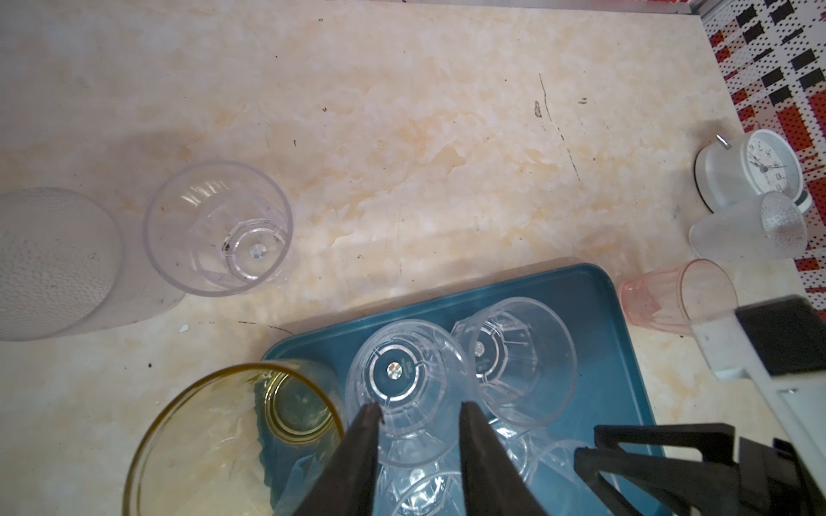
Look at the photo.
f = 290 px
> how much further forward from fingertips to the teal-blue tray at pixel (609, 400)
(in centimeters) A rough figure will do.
About 16 cm.
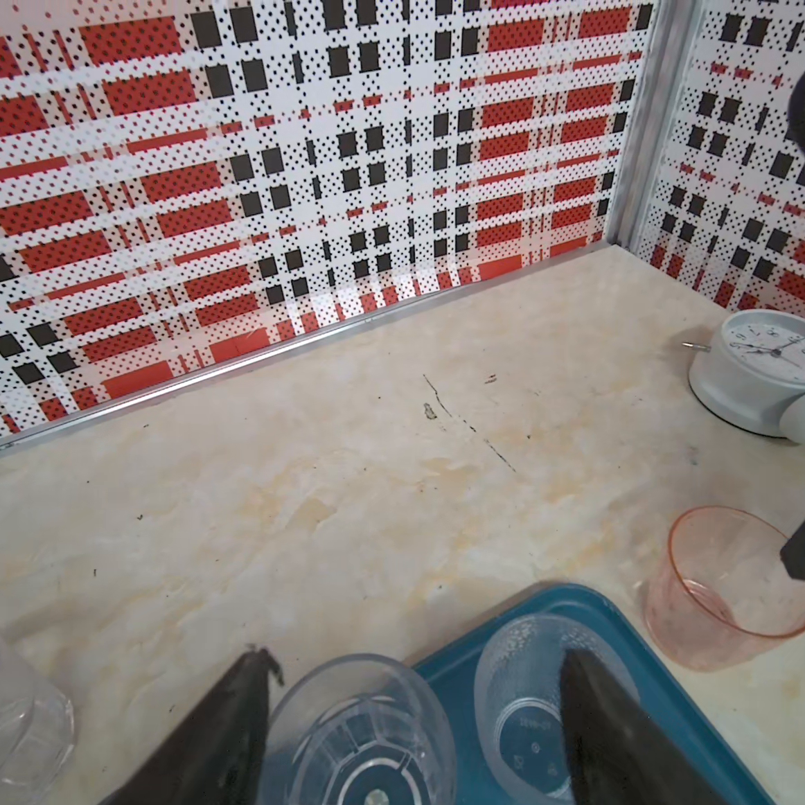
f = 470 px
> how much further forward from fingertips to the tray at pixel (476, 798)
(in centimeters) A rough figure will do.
About 7 cm.
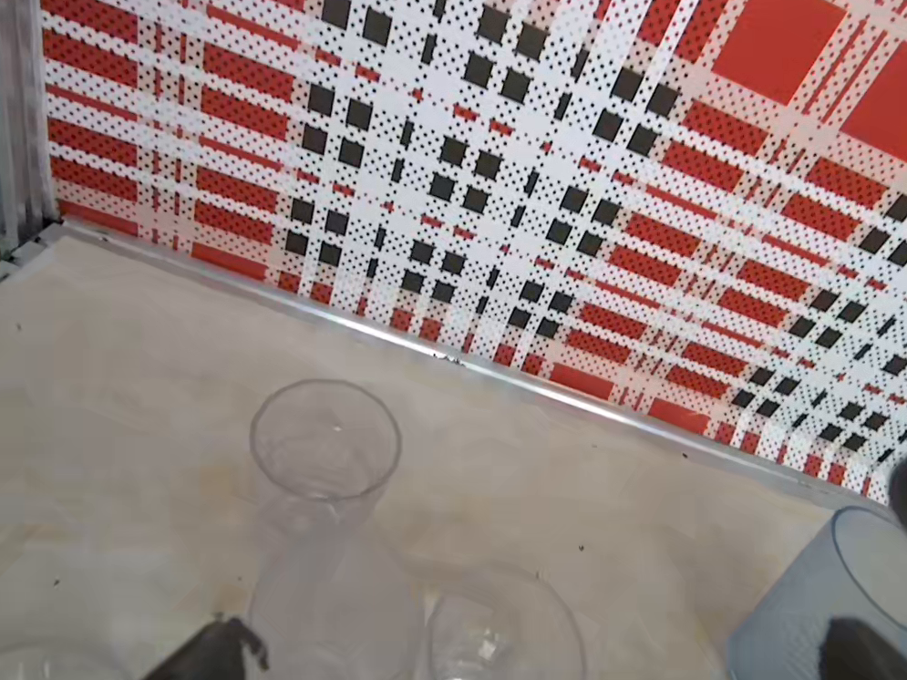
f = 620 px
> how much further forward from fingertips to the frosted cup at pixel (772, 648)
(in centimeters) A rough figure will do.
About 21 cm.
